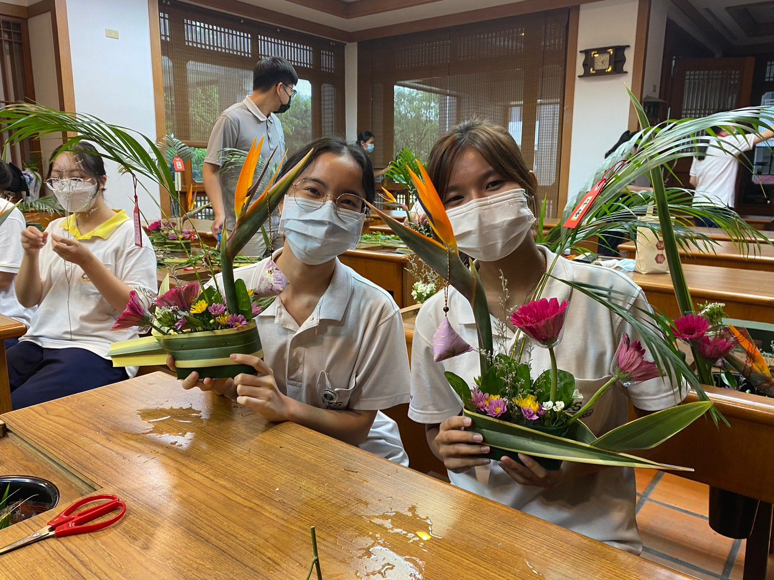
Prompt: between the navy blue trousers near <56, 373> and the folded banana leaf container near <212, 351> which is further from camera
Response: The navy blue trousers

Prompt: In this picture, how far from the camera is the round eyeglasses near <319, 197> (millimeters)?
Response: 1445 millimeters

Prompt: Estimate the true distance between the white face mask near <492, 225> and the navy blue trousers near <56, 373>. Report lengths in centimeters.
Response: 119.6 centimeters

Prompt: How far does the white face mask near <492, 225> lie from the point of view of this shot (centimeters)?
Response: 123.4 centimeters

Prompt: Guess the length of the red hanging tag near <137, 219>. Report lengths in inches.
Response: 4.9 inches

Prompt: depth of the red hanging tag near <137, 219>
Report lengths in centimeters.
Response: 141.8 centimeters

